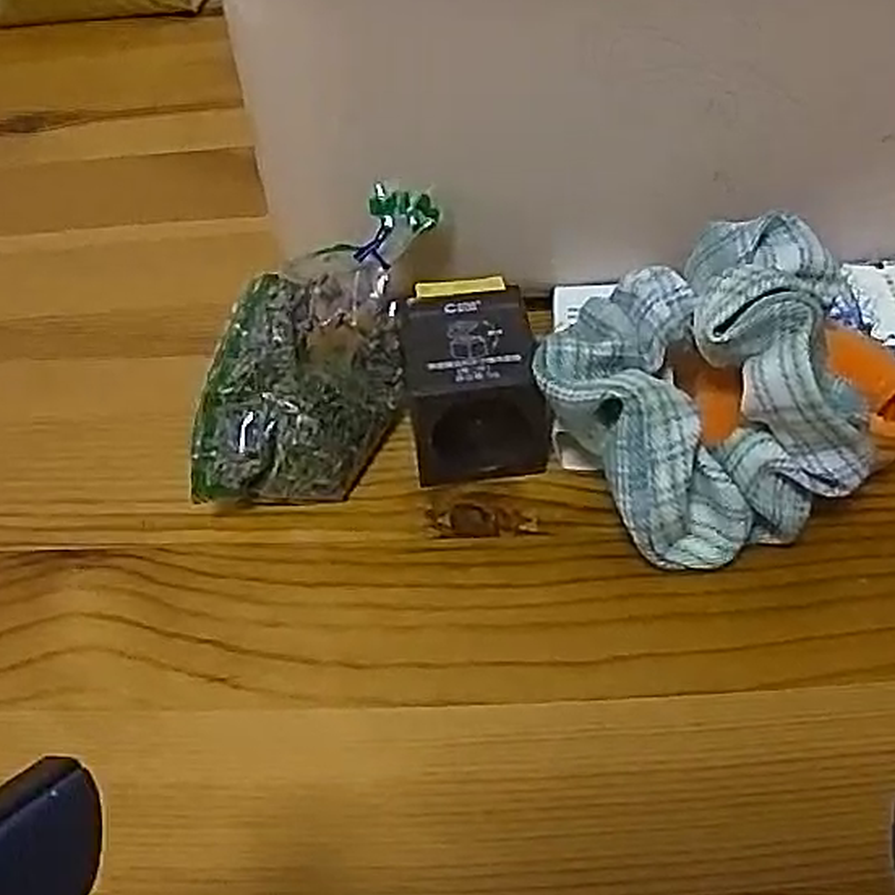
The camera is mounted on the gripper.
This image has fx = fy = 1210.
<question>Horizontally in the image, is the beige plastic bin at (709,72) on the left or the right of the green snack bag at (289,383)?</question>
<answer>right</answer>
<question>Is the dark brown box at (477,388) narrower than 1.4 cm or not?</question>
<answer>no</answer>
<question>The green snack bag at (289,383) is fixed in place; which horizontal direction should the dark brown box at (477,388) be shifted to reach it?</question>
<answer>left</answer>
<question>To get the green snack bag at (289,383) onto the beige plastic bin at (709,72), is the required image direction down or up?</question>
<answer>up</answer>
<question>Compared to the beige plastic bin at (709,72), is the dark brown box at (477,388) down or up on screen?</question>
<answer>down</answer>
